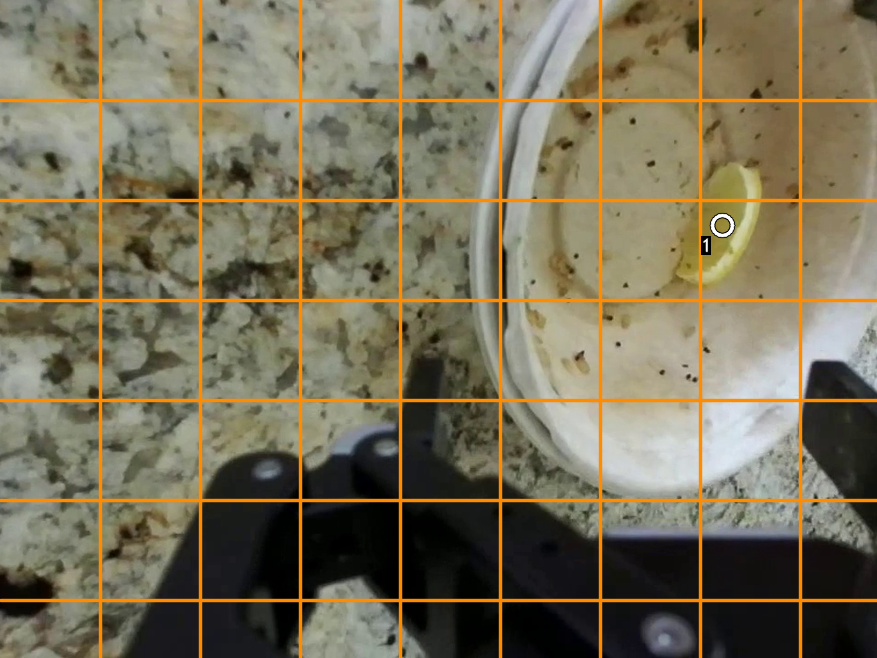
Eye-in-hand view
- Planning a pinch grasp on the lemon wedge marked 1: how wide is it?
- My estimate is 1.1 inches.
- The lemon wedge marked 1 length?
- Maybe 2.2 inches.
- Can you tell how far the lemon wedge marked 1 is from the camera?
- Approximately 11.6 inches.
